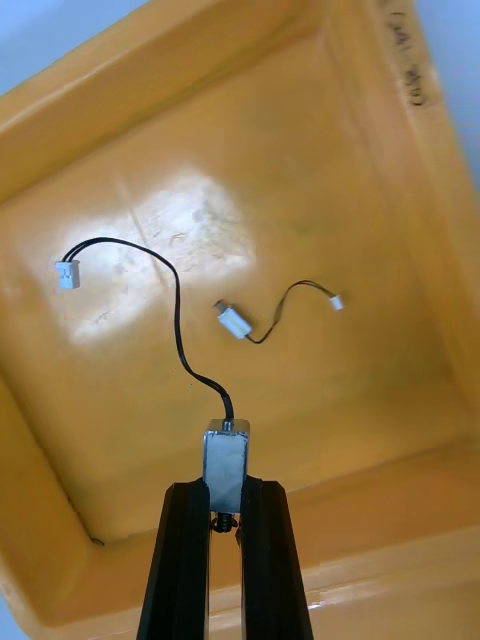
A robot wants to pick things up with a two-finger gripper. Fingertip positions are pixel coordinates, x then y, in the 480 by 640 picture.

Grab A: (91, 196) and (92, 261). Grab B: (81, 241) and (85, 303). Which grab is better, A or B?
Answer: B

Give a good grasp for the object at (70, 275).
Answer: [[77, 246], [87, 297]]

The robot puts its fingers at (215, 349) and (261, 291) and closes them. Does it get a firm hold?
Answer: Yes

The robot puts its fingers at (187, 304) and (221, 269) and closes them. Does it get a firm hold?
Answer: No

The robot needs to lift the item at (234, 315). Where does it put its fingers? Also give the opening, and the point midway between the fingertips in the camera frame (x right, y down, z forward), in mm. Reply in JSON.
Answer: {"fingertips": [[215, 333], [250, 298]], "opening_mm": 34, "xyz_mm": [2, 4, 260]}

